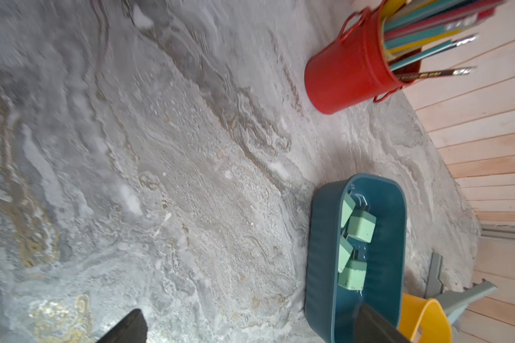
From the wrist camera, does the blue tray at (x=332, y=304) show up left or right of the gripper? Right
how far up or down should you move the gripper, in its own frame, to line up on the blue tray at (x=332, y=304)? 150 millimeters down
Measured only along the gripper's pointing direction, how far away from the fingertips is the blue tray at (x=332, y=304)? 118 millimeters
